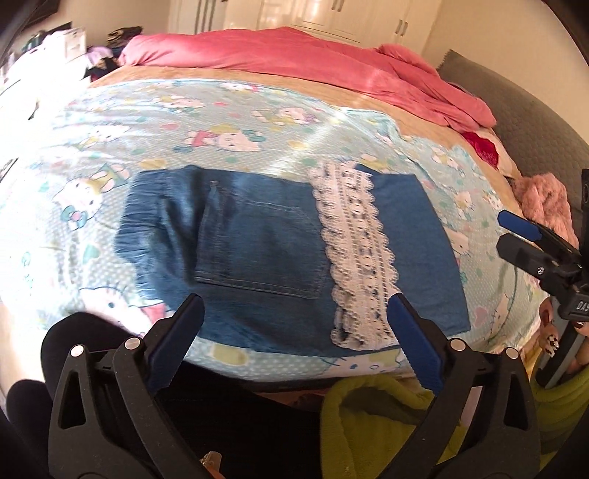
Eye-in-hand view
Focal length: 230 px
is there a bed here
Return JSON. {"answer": true}
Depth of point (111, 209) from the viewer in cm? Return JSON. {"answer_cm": 18.6}
